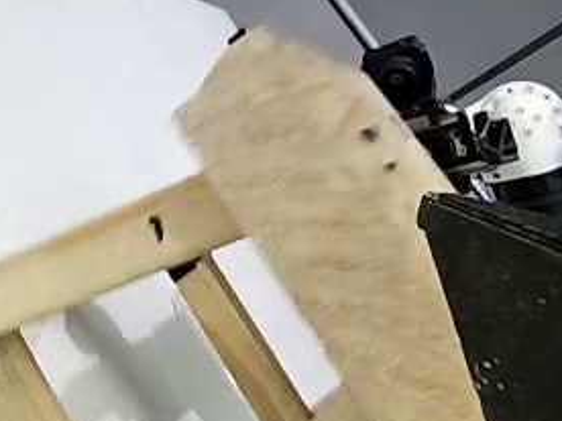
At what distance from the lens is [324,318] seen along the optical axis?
0.601ft

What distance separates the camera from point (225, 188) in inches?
7.21

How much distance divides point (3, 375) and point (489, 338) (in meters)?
0.17

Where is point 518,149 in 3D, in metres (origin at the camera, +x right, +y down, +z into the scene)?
(0.170, -0.047, 0.497)

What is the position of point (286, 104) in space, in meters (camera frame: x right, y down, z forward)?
(0.001, -0.031, 0.181)

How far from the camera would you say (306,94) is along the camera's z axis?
7.09 inches

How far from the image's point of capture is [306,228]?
18.2cm

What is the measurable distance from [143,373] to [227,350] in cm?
9.1

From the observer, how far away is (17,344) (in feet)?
0.69

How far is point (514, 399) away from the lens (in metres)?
0.09

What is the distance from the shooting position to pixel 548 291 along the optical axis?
0.253ft

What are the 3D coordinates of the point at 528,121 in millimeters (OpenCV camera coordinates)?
(177, -68, 496)

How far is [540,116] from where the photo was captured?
0.50 metres

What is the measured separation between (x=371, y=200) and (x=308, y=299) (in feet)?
0.11

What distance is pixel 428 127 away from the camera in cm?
42.7

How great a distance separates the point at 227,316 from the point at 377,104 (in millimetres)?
215
